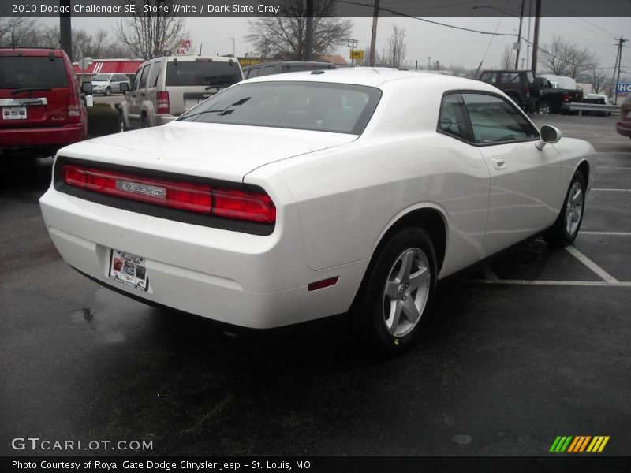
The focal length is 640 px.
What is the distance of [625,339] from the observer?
3.95 m

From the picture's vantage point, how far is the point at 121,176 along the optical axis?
3287 mm

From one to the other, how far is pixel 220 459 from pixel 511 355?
1863mm

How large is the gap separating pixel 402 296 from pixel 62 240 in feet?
6.33

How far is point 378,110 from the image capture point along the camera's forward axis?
364cm

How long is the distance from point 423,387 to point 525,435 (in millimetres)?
593

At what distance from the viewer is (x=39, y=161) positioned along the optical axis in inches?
467

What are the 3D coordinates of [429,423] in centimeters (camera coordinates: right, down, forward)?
(52, 85, 292)

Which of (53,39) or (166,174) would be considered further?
(53,39)

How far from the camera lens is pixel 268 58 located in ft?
152

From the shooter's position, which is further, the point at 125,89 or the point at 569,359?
the point at 125,89

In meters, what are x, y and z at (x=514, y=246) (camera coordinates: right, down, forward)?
(1.51, 0.07, 4.84)

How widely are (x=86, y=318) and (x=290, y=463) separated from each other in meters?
2.13

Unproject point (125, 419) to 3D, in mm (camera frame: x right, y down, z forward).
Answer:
(-871, 838, 2922)

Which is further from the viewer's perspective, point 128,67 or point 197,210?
point 128,67

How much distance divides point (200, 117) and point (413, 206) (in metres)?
1.75

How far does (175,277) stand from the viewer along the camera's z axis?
2.95 meters

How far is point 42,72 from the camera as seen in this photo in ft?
29.2

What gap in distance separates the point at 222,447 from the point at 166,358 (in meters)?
1.00

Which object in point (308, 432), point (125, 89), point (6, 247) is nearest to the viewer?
point (308, 432)

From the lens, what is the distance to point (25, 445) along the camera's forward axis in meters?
2.71

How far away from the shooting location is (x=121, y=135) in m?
3.86

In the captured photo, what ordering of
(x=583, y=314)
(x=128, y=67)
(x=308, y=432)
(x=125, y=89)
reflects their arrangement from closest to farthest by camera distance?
1. (x=308, y=432)
2. (x=583, y=314)
3. (x=125, y=89)
4. (x=128, y=67)
